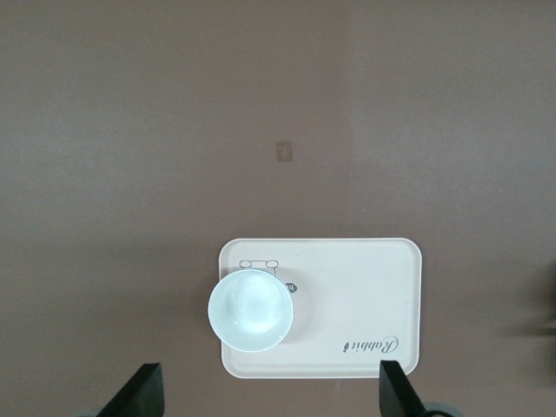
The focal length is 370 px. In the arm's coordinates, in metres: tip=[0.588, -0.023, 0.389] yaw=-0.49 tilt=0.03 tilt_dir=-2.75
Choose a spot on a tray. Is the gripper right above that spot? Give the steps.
Tray: at (354, 288)
Spot straight below the gripper: (294, 242)
Error right in the image ≈ 0.091 m
Error up in the image ≈ -0.071 m
Image right, in the arm's axes = (cos(yaw), sin(yaw)) = (cos(-0.49), sin(-0.49)) = (0.882, -0.471)
Image up, in the arm's axes = (-sin(yaw), cos(yaw)) = (0.471, 0.882)
Move = error right × image right + error up × image up = 0.091 × (0.882, -0.471) + (-0.071) × (0.471, 0.882) = (0.047, -0.105) m
New position = tip + move = (0.588, -0.023) + (0.047, -0.105) = (0.635, -0.128) m
Distance to move = √(0.047² + (-0.105)²) = 0.115 m
Lined up (within 0.02 m)? 0.115 ≥ 0.02, so no
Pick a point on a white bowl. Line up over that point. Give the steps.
White bowl: at (250, 310)
Spot straight below the gripper: (294, 242)
Error right in the image ≈ -0.069 m
Error up in the image ≈ -0.100 m
Image right, in the arm's axes = (cos(yaw), sin(yaw)) = (cos(-0.49), sin(-0.49)) = (0.882, -0.471)
Image up, in the arm's axes = (-sin(yaw), cos(yaw)) = (0.471, 0.882)
Move = error right × image right + error up × image up = -0.069 × (0.882, -0.471) + (-0.100) × (0.471, 0.882) = (-0.108, -0.056) m
New position = tip + move = (0.588, -0.023) + (-0.108, -0.056) = (0.480, -0.079) m
Distance to move = √((-0.108)² + (-0.056)²) = 0.122 m
Lined up to begin with (within 0.02 m)? 0.122 ≥ 0.02, so no
